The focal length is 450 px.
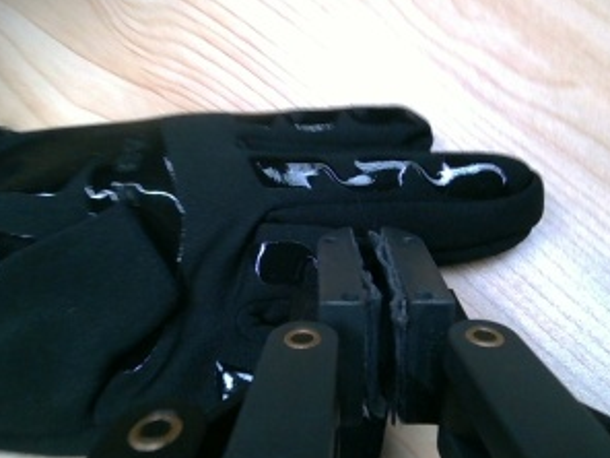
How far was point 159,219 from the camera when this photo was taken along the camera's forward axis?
0.11 metres

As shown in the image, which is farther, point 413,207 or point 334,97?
point 334,97

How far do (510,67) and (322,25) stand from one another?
0.208 ft

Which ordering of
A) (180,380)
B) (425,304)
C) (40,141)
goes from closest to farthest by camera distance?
(425,304), (180,380), (40,141)

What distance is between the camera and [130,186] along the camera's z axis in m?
0.12

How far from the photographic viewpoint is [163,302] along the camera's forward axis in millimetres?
102

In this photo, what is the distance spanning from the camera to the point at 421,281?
0.259ft

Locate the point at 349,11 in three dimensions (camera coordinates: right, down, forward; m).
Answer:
(0.016, -0.075, 0.154)

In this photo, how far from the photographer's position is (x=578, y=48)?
135 mm

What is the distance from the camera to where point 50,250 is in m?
0.11

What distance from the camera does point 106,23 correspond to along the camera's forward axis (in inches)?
6.72

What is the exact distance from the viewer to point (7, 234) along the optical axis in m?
0.12

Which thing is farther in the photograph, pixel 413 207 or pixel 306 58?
pixel 306 58

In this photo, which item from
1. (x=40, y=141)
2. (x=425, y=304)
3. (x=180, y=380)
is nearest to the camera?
(x=425, y=304)

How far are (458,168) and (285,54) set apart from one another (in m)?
0.08

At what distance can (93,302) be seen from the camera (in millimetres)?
106

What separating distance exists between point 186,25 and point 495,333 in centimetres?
14.9

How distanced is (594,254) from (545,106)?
4.7 centimetres

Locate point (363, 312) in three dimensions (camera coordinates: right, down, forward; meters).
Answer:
(0.010, 0.014, 0.074)

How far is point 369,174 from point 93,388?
3.09 inches

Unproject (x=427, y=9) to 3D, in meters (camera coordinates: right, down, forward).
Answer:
(0.042, -0.074, 0.149)

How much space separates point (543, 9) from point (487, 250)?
9.4 cm
